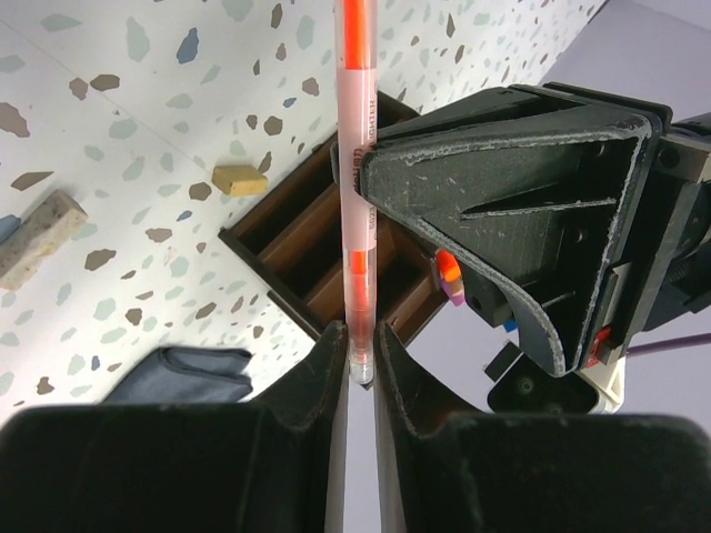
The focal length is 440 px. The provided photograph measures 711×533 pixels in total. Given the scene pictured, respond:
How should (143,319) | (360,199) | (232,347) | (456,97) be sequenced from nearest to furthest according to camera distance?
(360,199)
(143,319)
(232,347)
(456,97)

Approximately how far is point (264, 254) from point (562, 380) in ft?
0.736

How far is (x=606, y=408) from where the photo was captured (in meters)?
0.034

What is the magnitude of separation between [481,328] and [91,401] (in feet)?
1.599

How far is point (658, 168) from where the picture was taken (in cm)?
12.9

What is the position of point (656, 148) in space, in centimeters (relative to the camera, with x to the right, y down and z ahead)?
(8.5, -3.6, 12.6)

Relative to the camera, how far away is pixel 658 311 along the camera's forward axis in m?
0.234

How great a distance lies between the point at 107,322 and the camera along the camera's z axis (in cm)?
31.3

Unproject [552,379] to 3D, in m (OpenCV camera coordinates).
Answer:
(0.089, 0.050, 0.206)

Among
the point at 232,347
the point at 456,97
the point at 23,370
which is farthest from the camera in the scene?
the point at 456,97

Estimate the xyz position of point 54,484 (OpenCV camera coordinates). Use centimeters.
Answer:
(-2.2, 1.5, 3.0)

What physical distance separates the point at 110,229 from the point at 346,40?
0.231 m

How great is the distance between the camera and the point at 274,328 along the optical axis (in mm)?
515

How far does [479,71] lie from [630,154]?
431 mm

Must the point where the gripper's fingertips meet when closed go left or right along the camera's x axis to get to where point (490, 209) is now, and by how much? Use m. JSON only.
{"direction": "right", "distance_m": 0.038}

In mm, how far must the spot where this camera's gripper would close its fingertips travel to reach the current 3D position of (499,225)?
56

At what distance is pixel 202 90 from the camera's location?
10.18 inches

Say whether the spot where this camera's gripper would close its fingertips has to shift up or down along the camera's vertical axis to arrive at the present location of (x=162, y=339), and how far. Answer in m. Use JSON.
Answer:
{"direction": "down", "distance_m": 0.039}

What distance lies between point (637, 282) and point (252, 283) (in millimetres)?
339

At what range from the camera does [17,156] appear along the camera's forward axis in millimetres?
207

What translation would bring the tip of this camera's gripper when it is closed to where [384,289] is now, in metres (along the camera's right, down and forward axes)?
(0.020, -0.004, 0.239)

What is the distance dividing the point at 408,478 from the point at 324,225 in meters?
0.324

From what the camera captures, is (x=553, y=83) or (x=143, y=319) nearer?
(x=553, y=83)

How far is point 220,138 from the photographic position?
0.290 metres

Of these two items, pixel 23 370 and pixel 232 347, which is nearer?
pixel 23 370

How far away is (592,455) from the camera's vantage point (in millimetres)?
31
